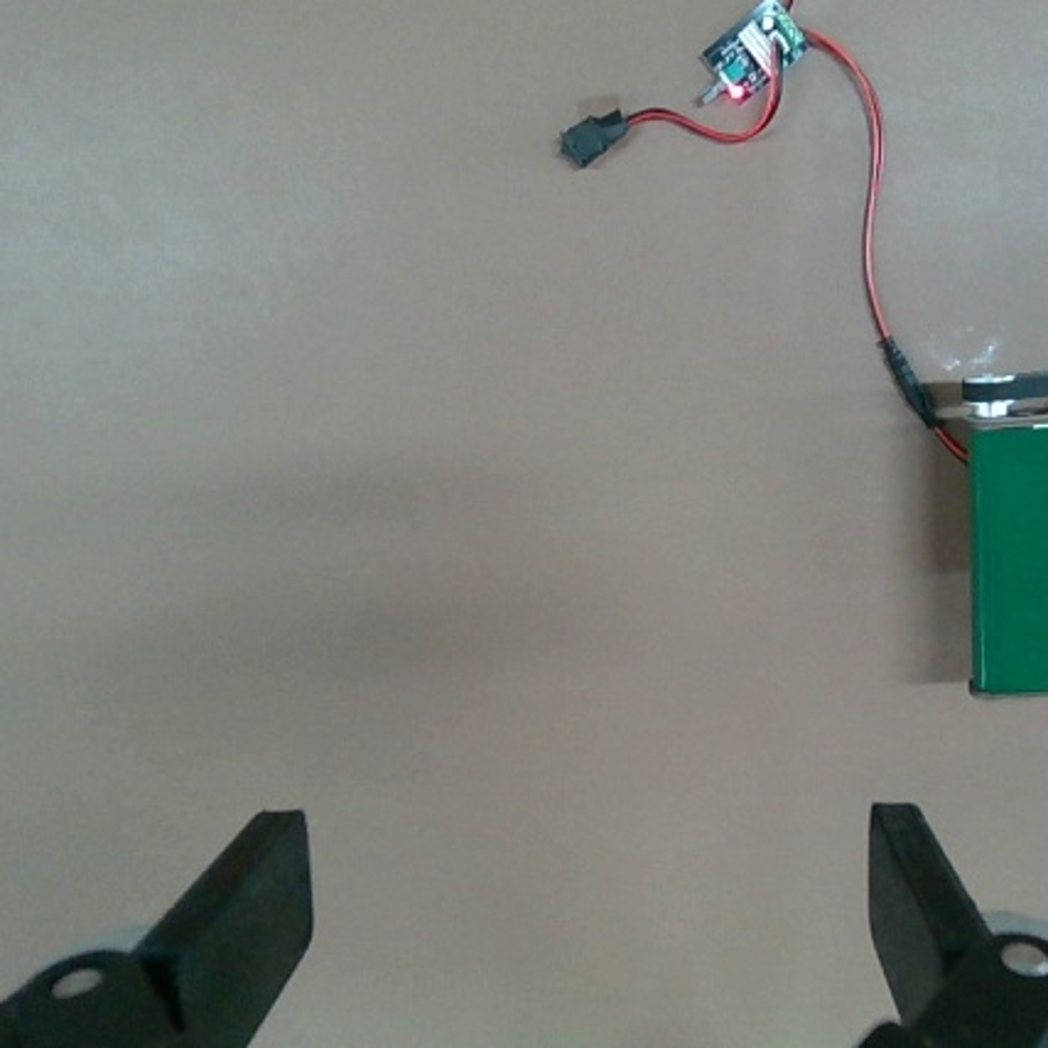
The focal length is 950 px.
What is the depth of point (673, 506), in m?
0.583
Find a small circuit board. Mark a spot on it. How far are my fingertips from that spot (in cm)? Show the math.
Where the fingertips would meet: pixel (595, 829), depth: about 16.4 cm
Small circuit board: pixel (742, 55), depth: about 52.6 cm
Ahead = object depth - fingertip depth = 52.6 - 16.4 = 36.2 cm
Right of the fingertips: about 5.9 cm
Down from the fingertips: about -29.2 cm
Straight-line distance = sqrt(ahead^2 + right^2 + down^2) = sqrt(36.2^2 + 5.9^2 + (-29.2)^2) = 46.9 cm
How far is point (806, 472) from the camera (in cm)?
57.6
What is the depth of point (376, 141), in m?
0.547
